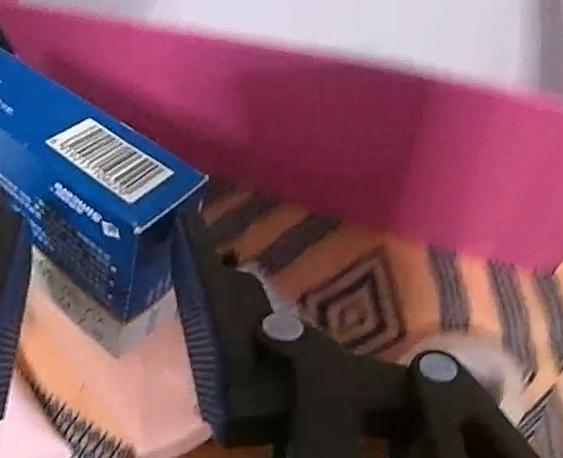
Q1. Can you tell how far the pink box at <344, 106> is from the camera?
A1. About 0.189 meters from the camera.

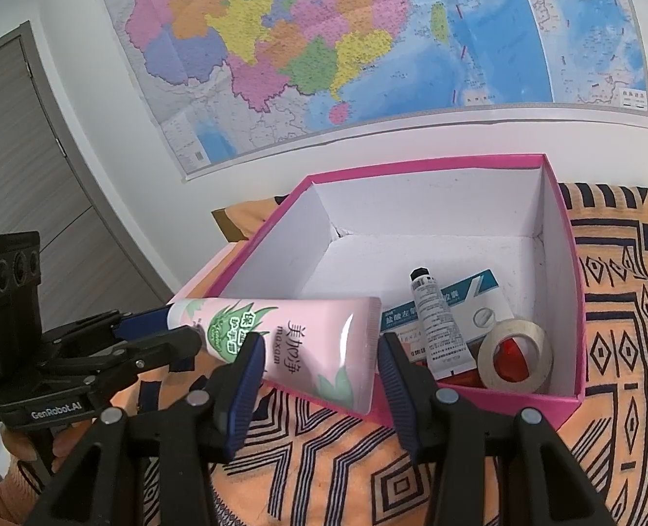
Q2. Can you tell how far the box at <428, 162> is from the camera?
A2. About 0.288 meters from the camera.

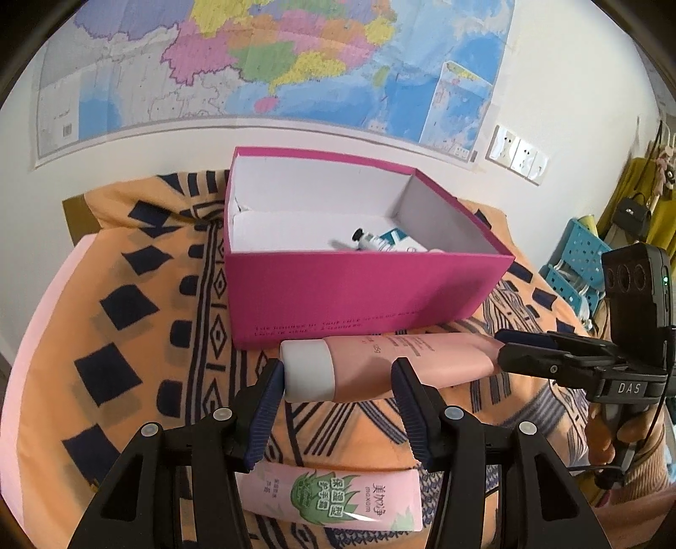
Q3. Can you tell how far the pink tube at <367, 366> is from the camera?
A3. About 0.125 meters from the camera.

